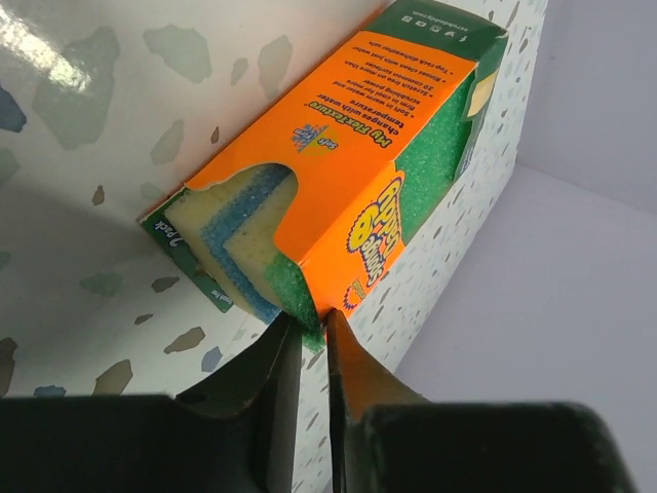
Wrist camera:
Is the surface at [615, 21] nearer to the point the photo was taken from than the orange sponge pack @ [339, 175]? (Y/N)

N

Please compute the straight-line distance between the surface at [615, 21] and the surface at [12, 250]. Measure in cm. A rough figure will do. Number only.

48

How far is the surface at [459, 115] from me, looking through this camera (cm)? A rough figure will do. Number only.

14

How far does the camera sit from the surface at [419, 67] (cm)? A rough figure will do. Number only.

13

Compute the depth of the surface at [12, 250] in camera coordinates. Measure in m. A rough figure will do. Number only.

0.09

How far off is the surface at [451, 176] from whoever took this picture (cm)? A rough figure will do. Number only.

17

